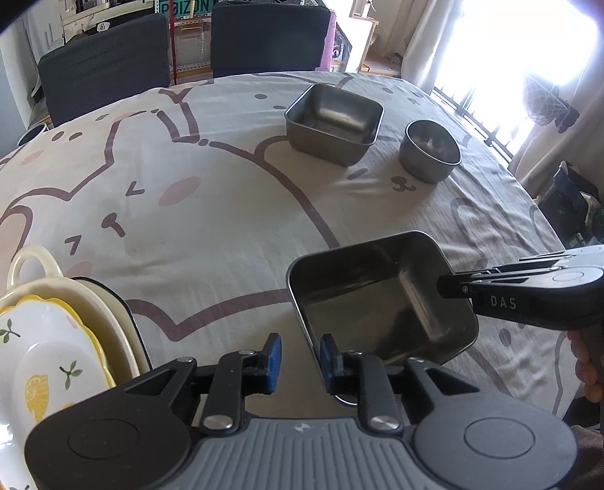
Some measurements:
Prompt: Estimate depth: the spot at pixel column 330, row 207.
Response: Around 0.277 metres.

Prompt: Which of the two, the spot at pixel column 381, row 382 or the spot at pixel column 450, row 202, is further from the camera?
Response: The spot at pixel column 450, row 202.

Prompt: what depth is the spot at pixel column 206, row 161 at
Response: Around 0.282 metres.

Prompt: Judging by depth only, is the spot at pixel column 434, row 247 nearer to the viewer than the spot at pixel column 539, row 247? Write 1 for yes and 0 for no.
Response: 1

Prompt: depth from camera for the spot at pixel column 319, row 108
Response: Around 0.348 metres.

